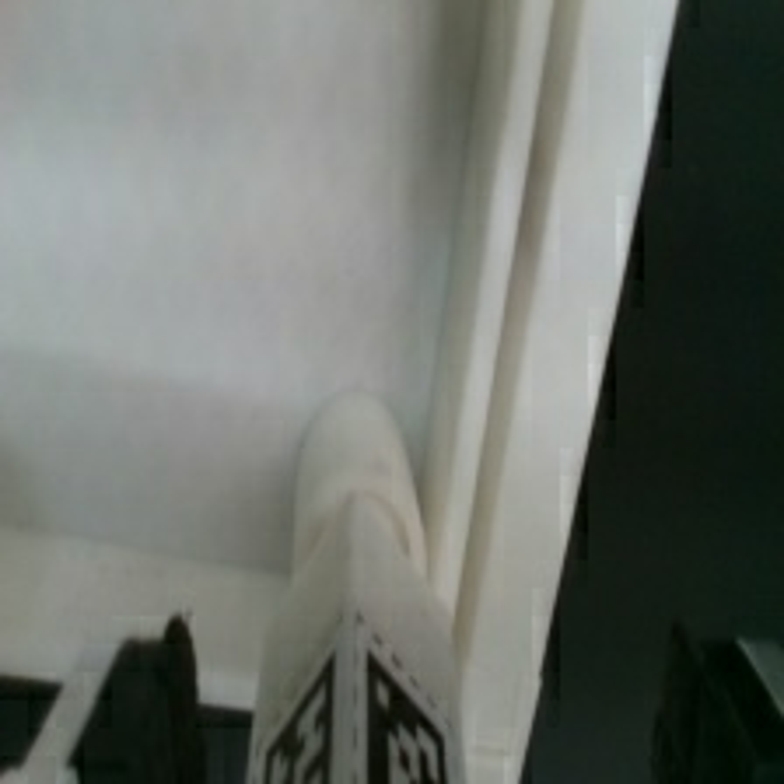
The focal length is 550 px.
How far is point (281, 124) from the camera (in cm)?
13.6
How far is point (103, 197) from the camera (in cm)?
13.4
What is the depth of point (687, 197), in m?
0.156
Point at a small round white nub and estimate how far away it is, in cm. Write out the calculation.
Position in the image: (351, 446)
Edges: (299, 483), (411, 483)
Apparent size = 411 - 299 = 112 px
Real size: about 2.9 cm
Depth = focal length * real size / apparent size = 550 * 2.9 / 112 = 14.2 cm
